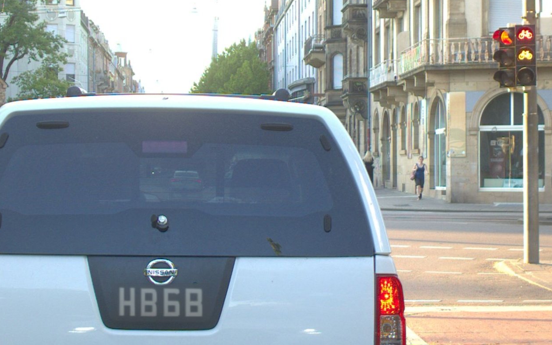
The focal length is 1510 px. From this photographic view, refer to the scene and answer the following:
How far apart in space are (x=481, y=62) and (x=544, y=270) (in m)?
32.4

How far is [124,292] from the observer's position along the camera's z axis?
521cm

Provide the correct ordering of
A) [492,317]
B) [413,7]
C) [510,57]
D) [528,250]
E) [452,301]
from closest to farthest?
[492,317] < [452,301] < [528,250] < [510,57] < [413,7]

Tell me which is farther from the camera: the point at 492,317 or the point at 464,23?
the point at 464,23

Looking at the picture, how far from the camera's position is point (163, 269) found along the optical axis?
4.98 m

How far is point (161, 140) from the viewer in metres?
5.37

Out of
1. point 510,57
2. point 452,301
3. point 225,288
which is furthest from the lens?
point 510,57

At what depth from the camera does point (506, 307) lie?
578 inches

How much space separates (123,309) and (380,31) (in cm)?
7099

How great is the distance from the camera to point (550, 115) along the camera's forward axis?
62443mm

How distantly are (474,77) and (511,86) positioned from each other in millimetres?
1313

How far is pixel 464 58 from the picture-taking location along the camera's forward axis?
5176cm

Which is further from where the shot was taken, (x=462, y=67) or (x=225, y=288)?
(x=462, y=67)

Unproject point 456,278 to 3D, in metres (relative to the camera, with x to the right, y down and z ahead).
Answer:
(2.22, 1.29, 18.62)

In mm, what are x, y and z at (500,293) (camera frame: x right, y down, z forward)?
(2444, 1311, 16584)

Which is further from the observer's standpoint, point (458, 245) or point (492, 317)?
point (458, 245)

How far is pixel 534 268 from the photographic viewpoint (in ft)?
63.7

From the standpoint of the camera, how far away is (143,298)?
17.1ft

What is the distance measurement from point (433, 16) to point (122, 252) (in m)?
56.2

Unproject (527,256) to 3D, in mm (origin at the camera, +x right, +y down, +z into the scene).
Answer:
(3698, 1224, 22323)

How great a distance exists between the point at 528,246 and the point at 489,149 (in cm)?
2775

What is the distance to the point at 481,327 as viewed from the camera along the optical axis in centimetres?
1324

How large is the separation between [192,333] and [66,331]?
1.43 feet
